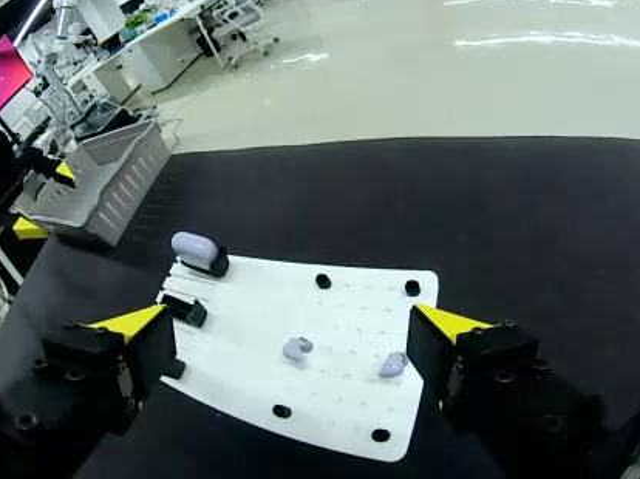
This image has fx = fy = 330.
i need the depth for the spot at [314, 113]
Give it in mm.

1905 mm.

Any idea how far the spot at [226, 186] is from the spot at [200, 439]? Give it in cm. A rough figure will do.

33 cm.

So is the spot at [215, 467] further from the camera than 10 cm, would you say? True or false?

True.

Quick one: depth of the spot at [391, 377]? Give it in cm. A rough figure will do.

23 cm.

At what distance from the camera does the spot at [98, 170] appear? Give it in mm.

665 mm.

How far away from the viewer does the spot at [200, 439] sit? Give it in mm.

244 mm.

